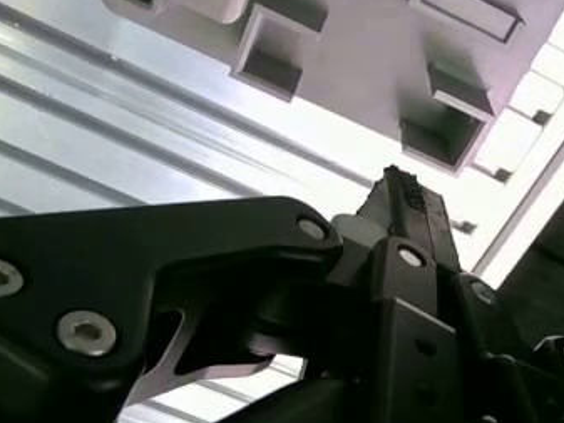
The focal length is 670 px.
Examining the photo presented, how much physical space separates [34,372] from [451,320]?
0.235ft

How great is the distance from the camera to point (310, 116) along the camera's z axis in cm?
37.8

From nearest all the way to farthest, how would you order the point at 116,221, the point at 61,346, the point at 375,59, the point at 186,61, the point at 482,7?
1. the point at 61,346
2. the point at 116,221
3. the point at 482,7
4. the point at 375,59
5. the point at 186,61

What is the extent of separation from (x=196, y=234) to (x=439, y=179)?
0.987 ft

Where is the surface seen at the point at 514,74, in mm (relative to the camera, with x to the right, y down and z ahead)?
(123, -73, 344)

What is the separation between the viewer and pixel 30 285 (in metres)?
0.082

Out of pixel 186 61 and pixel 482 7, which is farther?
pixel 186 61

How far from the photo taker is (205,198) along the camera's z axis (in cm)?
41.4

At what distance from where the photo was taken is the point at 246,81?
0.326 metres

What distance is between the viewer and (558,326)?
55.46 inches

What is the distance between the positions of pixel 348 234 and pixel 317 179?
263mm

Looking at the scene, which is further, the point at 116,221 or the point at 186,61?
the point at 186,61

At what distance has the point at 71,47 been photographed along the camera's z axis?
0.379 meters

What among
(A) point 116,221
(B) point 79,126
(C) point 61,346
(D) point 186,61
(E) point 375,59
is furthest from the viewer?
(B) point 79,126

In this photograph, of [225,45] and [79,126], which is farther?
[79,126]

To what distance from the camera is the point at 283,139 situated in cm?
38.7

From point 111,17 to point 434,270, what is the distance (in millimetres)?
294

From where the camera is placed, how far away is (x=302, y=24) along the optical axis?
30.9cm

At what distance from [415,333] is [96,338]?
0.045 metres

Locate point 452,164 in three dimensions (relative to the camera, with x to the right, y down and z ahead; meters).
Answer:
(0.087, -0.024, 0.334)

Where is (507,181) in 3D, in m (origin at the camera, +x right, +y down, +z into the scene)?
(0.133, -0.018, 0.381)

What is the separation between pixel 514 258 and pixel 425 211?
27.2cm

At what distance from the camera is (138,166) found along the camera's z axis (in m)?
0.408
